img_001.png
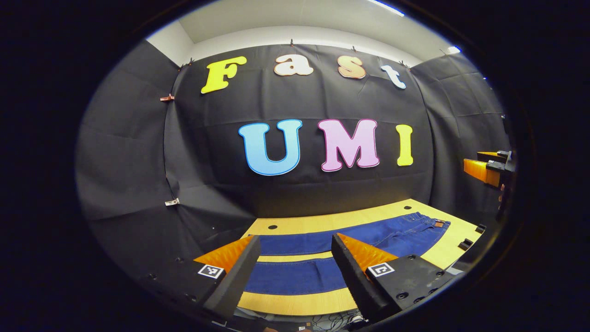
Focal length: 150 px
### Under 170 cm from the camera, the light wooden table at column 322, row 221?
Yes.

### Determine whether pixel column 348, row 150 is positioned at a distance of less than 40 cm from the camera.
No.

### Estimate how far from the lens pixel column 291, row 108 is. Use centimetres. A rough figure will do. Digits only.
70

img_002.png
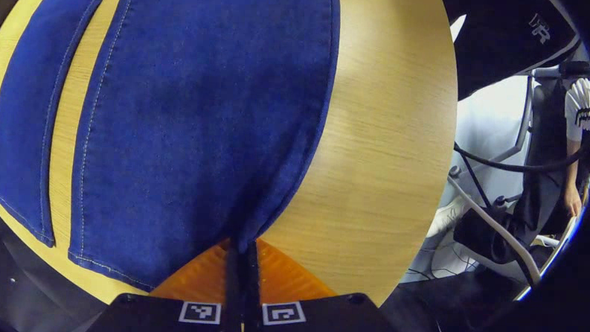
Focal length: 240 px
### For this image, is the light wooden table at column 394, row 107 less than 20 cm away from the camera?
Yes.

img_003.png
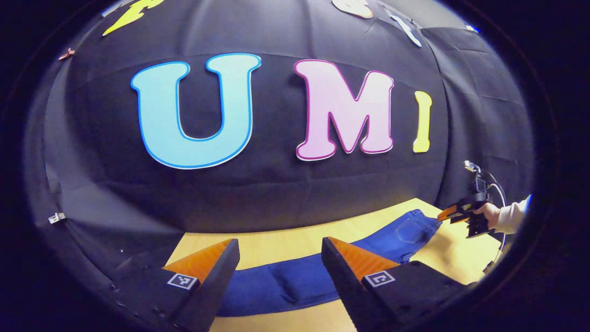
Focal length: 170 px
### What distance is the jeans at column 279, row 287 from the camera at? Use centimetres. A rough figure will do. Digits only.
33

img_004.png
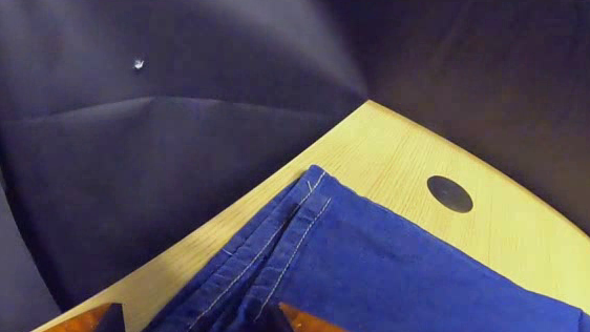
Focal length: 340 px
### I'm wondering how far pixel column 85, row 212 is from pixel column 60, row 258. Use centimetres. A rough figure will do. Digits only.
10

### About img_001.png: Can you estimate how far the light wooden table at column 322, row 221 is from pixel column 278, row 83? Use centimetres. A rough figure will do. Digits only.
89

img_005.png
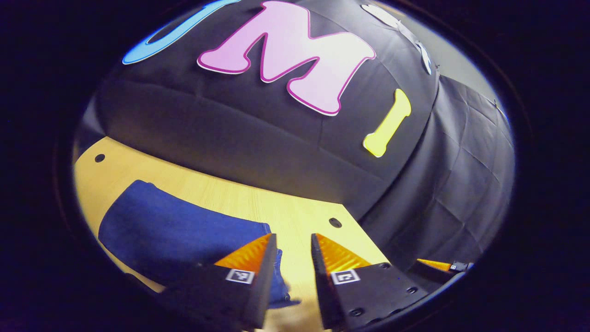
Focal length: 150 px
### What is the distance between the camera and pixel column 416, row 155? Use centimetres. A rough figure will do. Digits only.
54

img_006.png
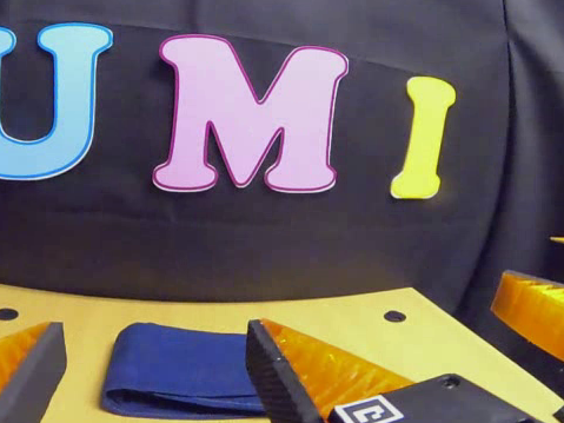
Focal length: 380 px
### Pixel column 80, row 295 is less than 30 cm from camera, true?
No.

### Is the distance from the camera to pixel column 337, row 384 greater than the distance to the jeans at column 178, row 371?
No.

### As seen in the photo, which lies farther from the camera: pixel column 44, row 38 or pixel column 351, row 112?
pixel column 351, row 112

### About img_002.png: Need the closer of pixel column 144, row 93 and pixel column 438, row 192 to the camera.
pixel column 144, row 93

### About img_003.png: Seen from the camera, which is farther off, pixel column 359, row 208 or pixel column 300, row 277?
pixel column 359, row 208

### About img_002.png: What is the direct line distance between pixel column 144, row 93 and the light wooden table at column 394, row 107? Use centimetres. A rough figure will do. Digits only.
16

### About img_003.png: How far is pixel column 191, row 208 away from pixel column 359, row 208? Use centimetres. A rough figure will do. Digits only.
61

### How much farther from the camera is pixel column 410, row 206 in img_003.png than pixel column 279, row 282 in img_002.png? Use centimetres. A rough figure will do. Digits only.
59

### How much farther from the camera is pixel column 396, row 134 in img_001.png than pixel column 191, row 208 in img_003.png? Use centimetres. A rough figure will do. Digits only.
28

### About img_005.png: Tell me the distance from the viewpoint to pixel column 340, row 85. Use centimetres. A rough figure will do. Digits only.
31

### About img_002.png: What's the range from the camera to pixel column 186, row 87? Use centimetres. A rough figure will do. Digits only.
13

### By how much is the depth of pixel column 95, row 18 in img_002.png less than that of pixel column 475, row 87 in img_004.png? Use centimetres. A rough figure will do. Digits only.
20

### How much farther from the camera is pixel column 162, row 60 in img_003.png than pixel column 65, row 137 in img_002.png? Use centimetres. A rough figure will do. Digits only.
14

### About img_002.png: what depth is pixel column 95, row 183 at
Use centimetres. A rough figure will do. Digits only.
13

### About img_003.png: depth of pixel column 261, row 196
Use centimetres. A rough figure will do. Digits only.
50

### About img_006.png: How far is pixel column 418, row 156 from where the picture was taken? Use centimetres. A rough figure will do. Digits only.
86

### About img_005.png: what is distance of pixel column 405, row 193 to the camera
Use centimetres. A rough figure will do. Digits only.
58

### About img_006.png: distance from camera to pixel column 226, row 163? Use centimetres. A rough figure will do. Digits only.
70

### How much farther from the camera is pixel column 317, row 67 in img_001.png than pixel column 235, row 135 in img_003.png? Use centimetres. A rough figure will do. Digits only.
26

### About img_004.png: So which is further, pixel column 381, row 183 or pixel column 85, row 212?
pixel column 85, row 212

